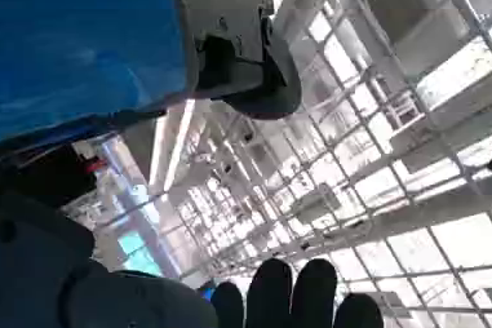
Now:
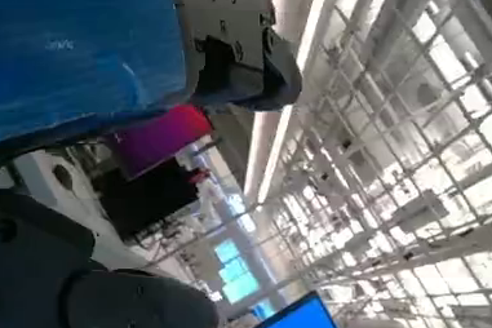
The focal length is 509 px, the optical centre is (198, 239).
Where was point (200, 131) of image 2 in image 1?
hidden
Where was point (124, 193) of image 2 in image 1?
[14, 180]
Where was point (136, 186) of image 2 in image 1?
[27, 173]
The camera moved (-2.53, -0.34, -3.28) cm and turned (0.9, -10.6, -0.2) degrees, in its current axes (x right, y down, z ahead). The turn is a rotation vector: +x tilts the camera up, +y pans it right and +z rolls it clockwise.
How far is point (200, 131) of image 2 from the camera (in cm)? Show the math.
Match in image 1: hidden, so can't triangulate
Depth by eye ≈ 123.0 cm
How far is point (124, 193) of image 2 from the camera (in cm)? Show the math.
Match in image 1: (14, 180)
Lens distortion: small
Without the rotation = (14, 180) rotated by (-0.9, 10.6, 0.2) degrees = (115, 190)
Disparity in x = 115 - 124 = -9 px, too small to triangulate
Depth by eye ≈ 155.3 cm
